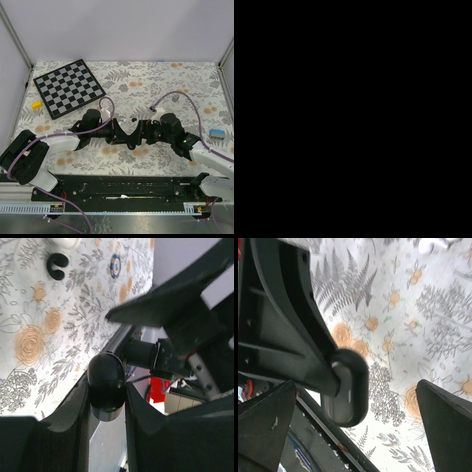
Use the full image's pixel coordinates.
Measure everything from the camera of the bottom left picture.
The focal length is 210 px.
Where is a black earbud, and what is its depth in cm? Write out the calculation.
Location: (58, 263)
Endpoints: (52, 277), (60, 253)
Size in pixels = √((60 - 52)² + (277 - 253)²) = 25 px
True size ≈ 2.5 cm
Depth = focal length × true size / size in pixels = 210 × 2.5 / 25 = 21.0 cm
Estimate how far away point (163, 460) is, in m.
0.050
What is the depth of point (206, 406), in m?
0.129
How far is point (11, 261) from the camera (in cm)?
17.5
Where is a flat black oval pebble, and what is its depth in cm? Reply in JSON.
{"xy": [105, 382], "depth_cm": 12.3}
